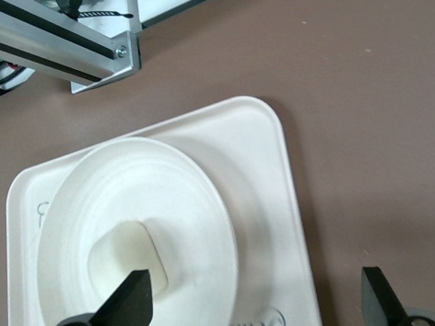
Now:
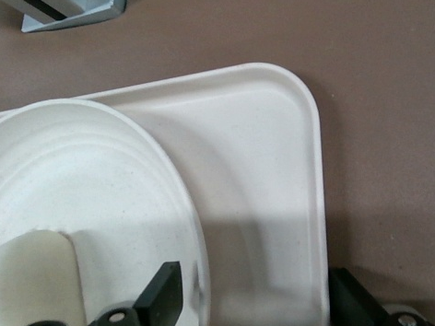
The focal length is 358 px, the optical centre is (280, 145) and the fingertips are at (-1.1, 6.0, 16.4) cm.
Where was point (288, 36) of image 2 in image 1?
[253, 73]
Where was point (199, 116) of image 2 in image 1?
[209, 134]
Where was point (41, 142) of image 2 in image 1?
[108, 167]
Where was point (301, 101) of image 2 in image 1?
[270, 117]
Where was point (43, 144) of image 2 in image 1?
[111, 168]
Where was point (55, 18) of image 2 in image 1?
[94, 81]
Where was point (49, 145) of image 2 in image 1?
[114, 168]
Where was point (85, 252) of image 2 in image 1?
[154, 231]
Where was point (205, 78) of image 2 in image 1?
[207, 111]
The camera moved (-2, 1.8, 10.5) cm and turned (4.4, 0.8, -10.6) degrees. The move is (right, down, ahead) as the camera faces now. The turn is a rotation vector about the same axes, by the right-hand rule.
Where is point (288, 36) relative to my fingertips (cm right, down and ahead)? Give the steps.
Same point in image 1: (253, 73)
Lens distortion: small
Without the rotation = (253, 73) rotated by (-4.4, -0.8, 10.6) degrees = (259, 97)
Parallax in y = 97 − 36 = 61 px
Pixels from centre = 97 − 145 = -48 px
Depth = (focal length × move down − pixels from centre × move ahead) ÷ parallax = (358 × 1.8 − (-48) × 10.5) ÷ 61 = (644.4 − (-504)) ÷ 61 = 1148.4 ÷ 61 = 18.8 cm
Right of the camera = (x − centre x) × depth ÷ focal length = (288 − 280) × 18.8 ÷ 358 = 0.4 cm
Down from the camera = (y − centre y) × depth ÷ focal length = (36 − 145) × 18.8 ÷ 358 = -5.7 cm
From the fingertips = (right, down, depth) − fingertips = (0.4, -5.7, 18.8) − (-1.1, 6.0, 16.4) = (1.5, -11.7, 2.4) cm
Between the fingers? no
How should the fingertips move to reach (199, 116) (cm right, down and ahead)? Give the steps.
Same point in image 1: (209, 134)
Lens distortion: small
Without the rotation = (209, 134) rotated by (-4.4, -0.8, 10.6) degrees = (205, 148)
Parallax in y = 148 − 116 = 32 px
Pixels from centre = 148 − 145 = 3 px
Depth = (focal length × move down − pixels from centre × move ahead) ÷ parallax = (358 × 1.8 − 3 × 10.5) ÷ 32 = (644.4 − 31.5) ÷ 32 = 612.9 ÷ 32 = 19.2 cm
Right of the camera = (x − centre x) × depth ÷ focal length = (199 − 280) × 19.2 ÷ 358 = -4.3 cm
Down from the camera = (y − centre y) × depth ÷ focal length = (116 − 145) × 19.2 ÷ 358 = -1.6 cm
From the fingertips = (right, down, depth) − fingertips = (-4.3, -1.6, 19.2) − (-1.1, 6.0, 16.4) = (-3.2, -7.6, 2.8) cm
Between the fingers? no
